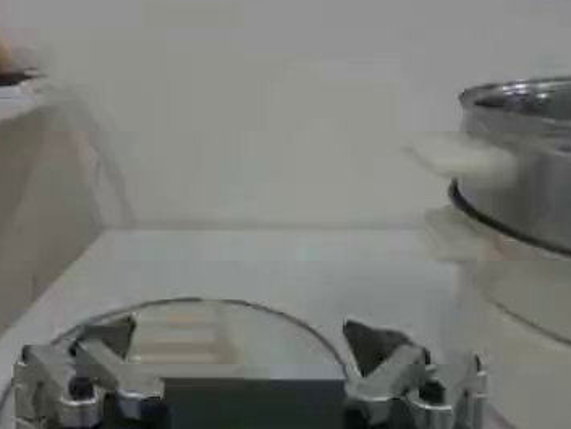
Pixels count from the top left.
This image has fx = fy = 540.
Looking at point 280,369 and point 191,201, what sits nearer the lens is point 280,369.
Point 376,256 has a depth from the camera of 0.682m.
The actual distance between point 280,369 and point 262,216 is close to 0.338m.
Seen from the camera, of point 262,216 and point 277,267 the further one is point 262,216.
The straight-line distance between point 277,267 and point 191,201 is 0.197m.
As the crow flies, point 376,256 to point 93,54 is 0.479m.
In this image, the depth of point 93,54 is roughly 0.732m.
